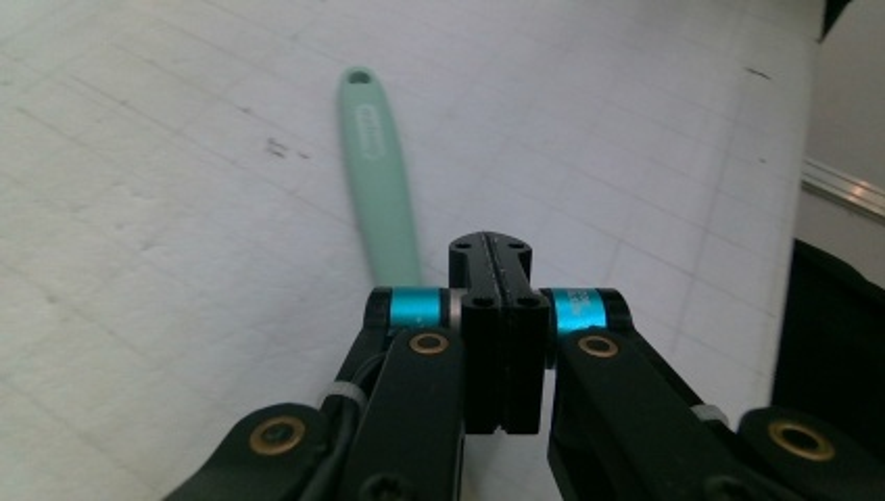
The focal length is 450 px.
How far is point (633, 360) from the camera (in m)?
0.065
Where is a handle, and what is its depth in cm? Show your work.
Position in the image: (378, 176)
Endpoints: (347, 184), (406, 172)
Size in pixels = √((406 − 347)² + (184 − 172)²) = 60 px
True size ≈ 1.9 cm
Depth = focal length × true size / size in pixels = 450 × 1.9 / 60 = 14.2 cm
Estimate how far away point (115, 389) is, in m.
0.109
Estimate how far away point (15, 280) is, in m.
0.120
